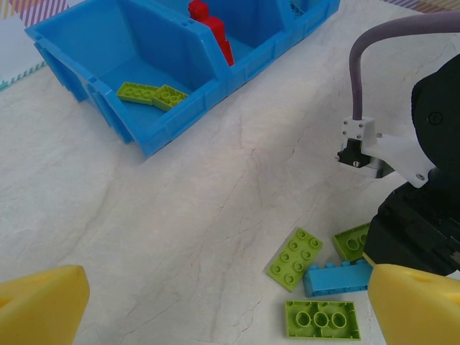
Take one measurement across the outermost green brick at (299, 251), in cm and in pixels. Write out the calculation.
True size ~ 6.3 cm
Endpoints: (278, 282), (311, 235)
Size in pixels = sqrt((311 - 278)**2 + (282 - 235)**2) = 57 px
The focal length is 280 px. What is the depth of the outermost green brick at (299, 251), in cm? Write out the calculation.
Depth = focal length * true size / size in pixels = 280 * 6.3 / 57 = 30.9 cm
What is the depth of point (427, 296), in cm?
6.8
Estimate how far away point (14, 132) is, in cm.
43.3
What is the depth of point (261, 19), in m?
0.458
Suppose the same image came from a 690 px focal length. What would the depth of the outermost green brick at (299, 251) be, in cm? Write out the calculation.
Depth = focal length * true size / size in pixels = 690 * 6.3 / 57 = 76.3 cm
